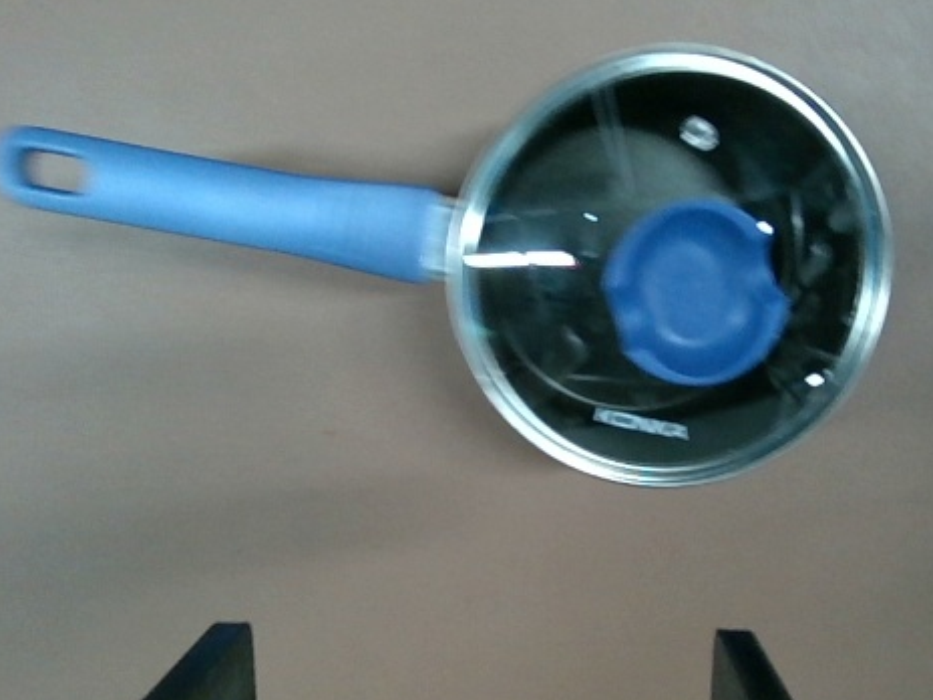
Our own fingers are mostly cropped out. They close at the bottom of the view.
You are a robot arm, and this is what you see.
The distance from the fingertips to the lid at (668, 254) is 0.154 meters.
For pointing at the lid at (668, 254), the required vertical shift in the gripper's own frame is up.
